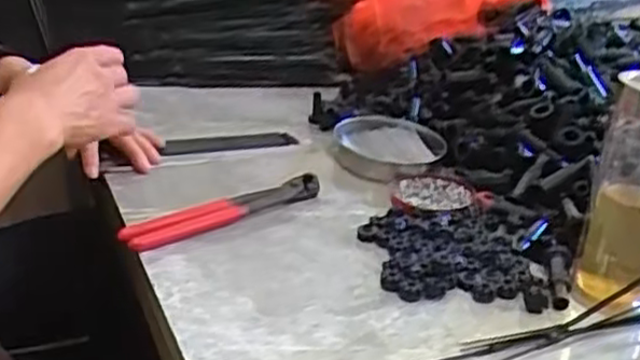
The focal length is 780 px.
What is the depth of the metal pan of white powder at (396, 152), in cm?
82.9
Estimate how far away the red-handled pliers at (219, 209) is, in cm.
69.6
